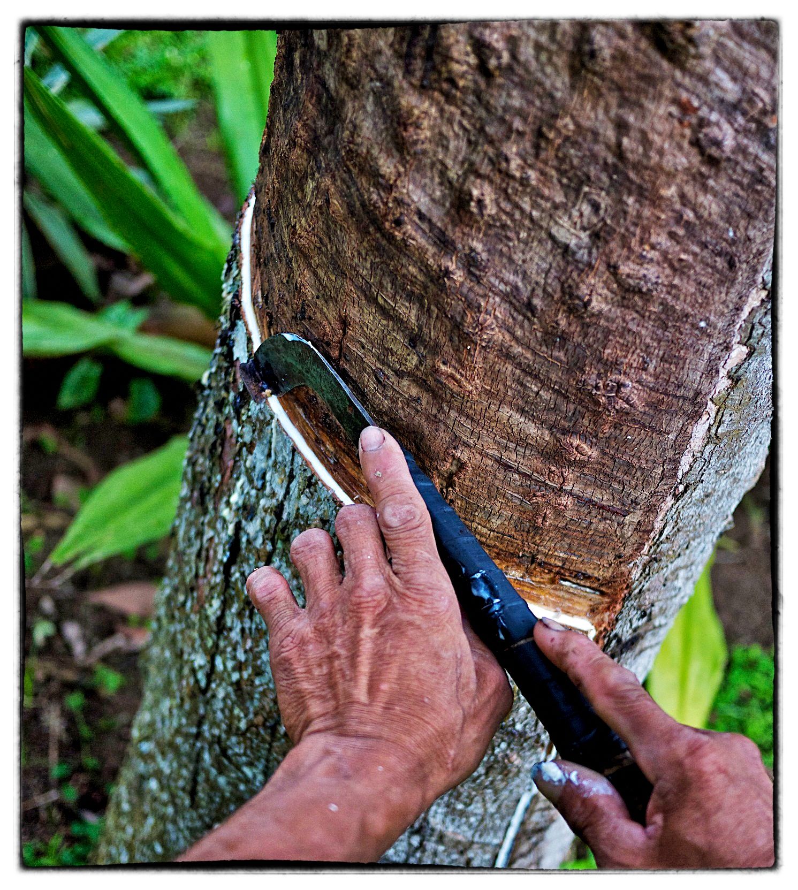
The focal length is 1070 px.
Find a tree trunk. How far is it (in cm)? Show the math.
Position in the image: (486, 358)
Edge pixels: (168, 856), (660, 28)
Apparent size = sqrt((660 - 168)^2 + (856 - 28)^2) = 963 px
True size ≈ 52.0 cm
Depth = focal length * true size / apparent size = 1070 * 52.0 / 963 = 57.8 cm
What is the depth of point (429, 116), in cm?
52.3
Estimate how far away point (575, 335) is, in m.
0.548
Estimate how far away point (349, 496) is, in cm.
64.3
